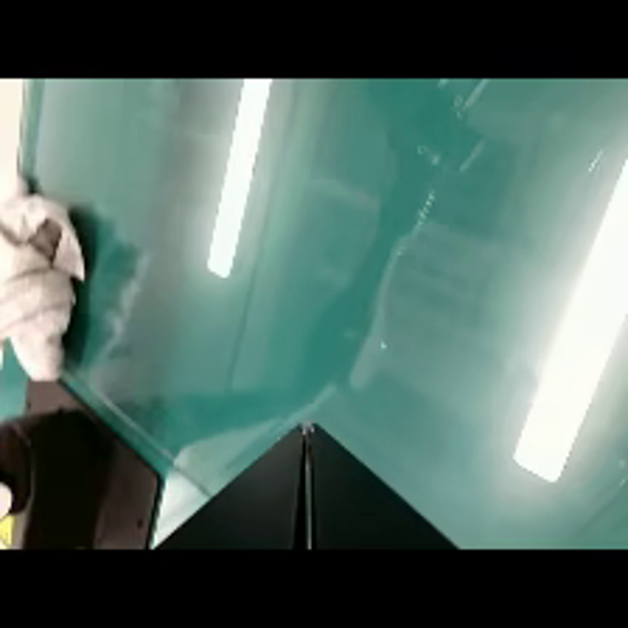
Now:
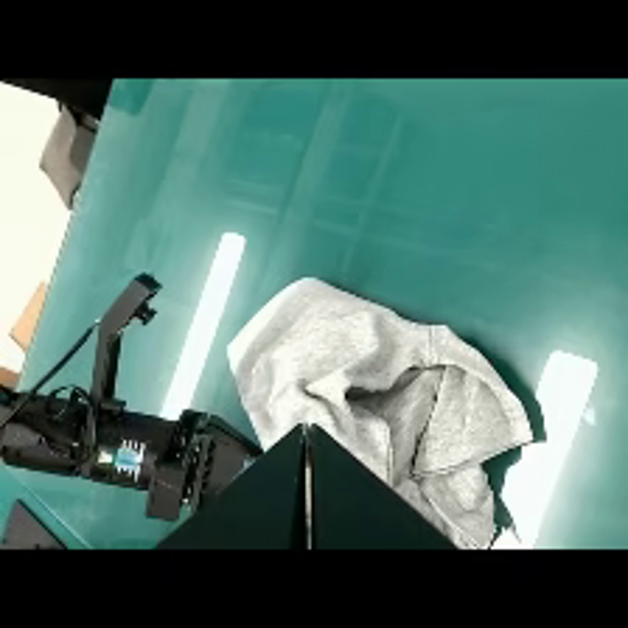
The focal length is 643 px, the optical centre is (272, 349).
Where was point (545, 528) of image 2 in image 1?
out of view
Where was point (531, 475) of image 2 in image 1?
out of view
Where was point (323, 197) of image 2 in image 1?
out of view
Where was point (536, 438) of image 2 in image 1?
out of view
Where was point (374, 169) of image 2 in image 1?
out of view
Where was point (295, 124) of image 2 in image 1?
out of view
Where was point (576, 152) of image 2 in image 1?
out of view
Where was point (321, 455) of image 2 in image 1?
on the gripper
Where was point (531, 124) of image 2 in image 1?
out of view
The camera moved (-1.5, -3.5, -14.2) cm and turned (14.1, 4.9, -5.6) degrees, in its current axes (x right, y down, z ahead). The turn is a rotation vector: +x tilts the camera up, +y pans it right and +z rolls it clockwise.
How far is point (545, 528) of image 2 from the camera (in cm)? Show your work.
Same point in image 1: out of view, so can't triangulate
Estimated depth ≈ 42.7 cm
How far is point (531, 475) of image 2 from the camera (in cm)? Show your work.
Same point in image 1: out of view, so can't triangulate
Estimated depth ≈ 43.8 cm
